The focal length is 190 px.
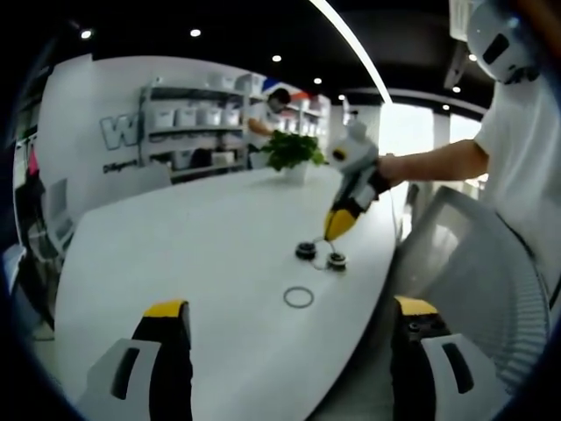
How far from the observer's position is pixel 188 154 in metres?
2.10

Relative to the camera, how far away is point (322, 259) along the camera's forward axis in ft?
1.19

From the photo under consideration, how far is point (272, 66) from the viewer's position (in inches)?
116.41

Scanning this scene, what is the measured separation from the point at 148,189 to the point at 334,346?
1351mm

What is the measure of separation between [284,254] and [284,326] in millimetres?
176

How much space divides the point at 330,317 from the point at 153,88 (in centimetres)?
246.2

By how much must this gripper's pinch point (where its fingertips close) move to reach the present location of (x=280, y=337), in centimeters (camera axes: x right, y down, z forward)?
(-1.1, 9.3, 8.2)

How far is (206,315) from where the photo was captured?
0.717ft

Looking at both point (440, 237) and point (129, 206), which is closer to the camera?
point (440, 237)

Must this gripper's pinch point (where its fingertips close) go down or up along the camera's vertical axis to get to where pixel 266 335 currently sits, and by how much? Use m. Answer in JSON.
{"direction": "down", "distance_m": 0.091}

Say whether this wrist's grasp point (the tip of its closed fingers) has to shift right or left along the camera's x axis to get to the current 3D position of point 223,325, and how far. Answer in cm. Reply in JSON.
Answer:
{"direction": "left", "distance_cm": 8.7}

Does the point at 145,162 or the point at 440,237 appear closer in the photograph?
the point at 440,237

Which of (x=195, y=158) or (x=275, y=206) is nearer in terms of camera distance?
(x=275, y=206)

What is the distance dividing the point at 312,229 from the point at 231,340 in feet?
1.16

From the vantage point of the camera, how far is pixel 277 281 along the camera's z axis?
297 millimetres

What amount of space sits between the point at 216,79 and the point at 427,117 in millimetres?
5253

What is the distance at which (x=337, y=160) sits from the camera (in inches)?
11.57

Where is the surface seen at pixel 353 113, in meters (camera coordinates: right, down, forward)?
(0.844, -1.288, 1.999)

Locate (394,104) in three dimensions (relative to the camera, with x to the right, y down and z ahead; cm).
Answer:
(313.0, -321.0, 404.0)

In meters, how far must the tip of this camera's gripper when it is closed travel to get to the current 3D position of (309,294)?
0.17

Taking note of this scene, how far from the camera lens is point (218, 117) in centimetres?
210.9

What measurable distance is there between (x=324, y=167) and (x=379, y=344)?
1748 mm

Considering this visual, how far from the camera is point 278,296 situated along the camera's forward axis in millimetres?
268

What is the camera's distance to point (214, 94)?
205.7 centimetres

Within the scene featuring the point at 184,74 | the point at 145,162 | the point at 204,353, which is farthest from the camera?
the point at 184,74

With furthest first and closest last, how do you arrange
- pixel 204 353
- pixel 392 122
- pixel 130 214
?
pixel 392 122 > pixel 130 214 > pixel 204 353

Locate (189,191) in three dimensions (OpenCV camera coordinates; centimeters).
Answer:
(-49.6, -12.3, 86.0)
